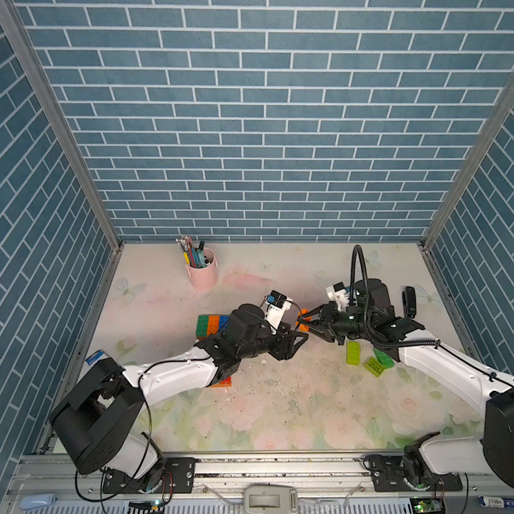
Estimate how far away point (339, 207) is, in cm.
114.7
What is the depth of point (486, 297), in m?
0.97
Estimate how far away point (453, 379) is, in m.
0.52
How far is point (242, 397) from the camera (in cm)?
87.2
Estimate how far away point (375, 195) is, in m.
1.11
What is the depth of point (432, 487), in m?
0.73
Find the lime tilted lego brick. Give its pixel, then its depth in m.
(372, 364), 0.912 m
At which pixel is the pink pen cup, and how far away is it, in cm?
(202, 278), 105.5 cm
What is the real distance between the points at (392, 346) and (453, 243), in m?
0.69
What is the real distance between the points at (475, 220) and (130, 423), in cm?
107.7
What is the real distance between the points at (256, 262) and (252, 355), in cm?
52.1
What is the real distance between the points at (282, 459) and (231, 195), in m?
0.79
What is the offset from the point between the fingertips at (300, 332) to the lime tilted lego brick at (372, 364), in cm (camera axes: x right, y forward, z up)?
21.2, 9.5, -10.7
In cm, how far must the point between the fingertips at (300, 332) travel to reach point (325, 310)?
9.6
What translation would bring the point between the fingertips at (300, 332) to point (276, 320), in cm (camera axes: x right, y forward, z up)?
-6.3, -7.6, 4.2
